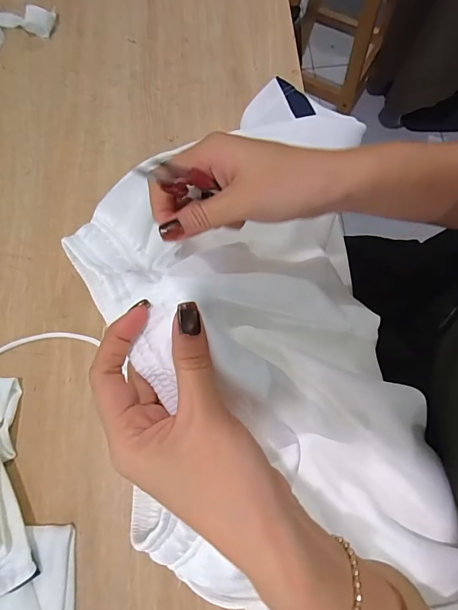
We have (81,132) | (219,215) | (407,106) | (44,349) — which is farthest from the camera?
(407,106)

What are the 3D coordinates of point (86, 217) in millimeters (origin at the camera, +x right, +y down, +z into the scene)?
(-158, -97, 411)

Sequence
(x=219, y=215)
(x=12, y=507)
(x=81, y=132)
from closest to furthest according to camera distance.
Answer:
(x=219, y=215) → (x=12, y=507) → (x=81, y=132)

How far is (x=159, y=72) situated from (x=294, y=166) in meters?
0.330

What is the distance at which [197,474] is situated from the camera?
17.2cm

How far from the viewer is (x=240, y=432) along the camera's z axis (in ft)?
0.599

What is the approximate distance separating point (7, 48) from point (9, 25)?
3.2 centimetres

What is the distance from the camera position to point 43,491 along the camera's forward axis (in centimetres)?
33.4

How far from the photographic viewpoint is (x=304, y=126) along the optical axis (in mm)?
397

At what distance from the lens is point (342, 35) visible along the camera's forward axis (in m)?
1.314

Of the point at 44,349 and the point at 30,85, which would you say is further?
the point at 30,85

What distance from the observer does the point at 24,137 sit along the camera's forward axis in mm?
435

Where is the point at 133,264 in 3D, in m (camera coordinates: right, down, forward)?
(-0.081, -0.034, 0.314)

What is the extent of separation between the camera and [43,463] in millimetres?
340

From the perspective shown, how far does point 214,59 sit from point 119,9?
0.142m

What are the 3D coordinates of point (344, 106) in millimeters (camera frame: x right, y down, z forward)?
(366, -630, 1218)

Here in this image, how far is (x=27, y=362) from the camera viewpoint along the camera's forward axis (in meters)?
0.366

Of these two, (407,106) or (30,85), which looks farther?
(407,106)

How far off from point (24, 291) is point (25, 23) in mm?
341

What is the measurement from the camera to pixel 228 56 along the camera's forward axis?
1.538ft

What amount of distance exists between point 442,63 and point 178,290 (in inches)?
49.55

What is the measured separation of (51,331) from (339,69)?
1.525m
